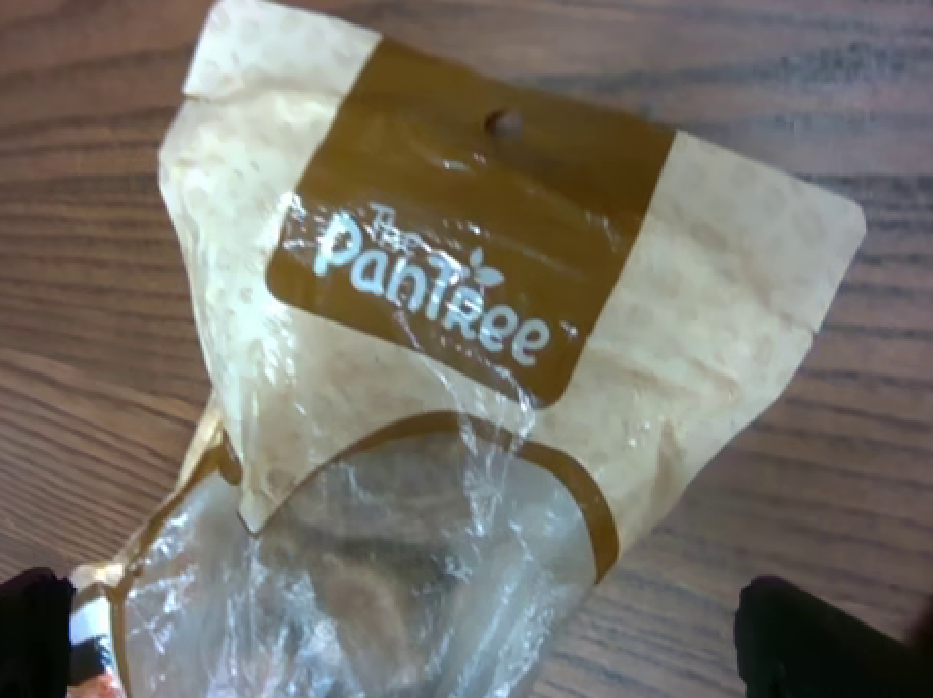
fingers to the snack bag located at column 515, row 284 forward along the approach axis (centimeters): 6.0
TCP correction for the snack bag (centimeters; positive means right and down): (1.9, -2.9)
